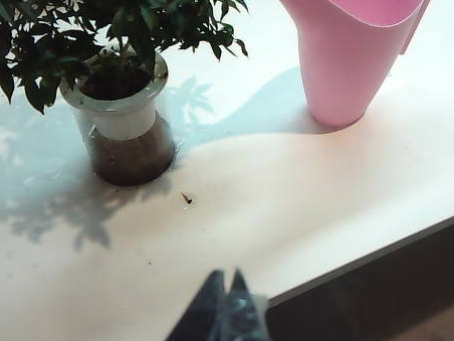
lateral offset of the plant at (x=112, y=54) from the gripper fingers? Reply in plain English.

Taken left-right from the claw, the plant at (x=112, y=54) is located 0.165 meters to the left.

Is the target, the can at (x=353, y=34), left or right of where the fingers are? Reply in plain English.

The lateral correction needed for the can at (x=353, y=34) is to the right.

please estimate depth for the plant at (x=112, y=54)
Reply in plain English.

In camera coordinates, the plant at (x=112, y=54) has a depth of 0.490 meters.

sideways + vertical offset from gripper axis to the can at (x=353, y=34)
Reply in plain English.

The sideways and vertical offset from the gripper's axis to the can at (x=353, y=34) is 0.093 meters to the right and 0.091 meters down.

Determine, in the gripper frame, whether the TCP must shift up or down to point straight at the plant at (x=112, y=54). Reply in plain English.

In gripper coordinates, pointing straight at the plant at (x=112, y=54) requires the gripper to move down.

